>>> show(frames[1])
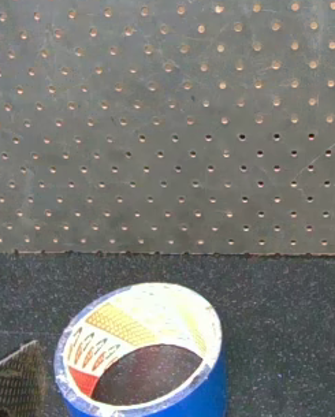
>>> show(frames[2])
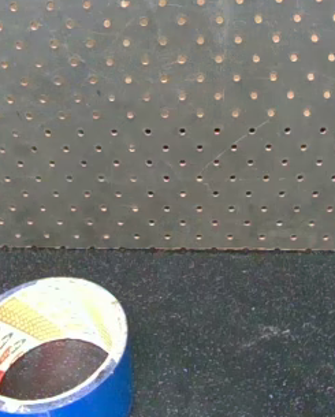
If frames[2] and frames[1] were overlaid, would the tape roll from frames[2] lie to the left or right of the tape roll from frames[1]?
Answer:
left
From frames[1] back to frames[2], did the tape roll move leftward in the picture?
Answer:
yes
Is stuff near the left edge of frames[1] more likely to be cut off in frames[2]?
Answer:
yes
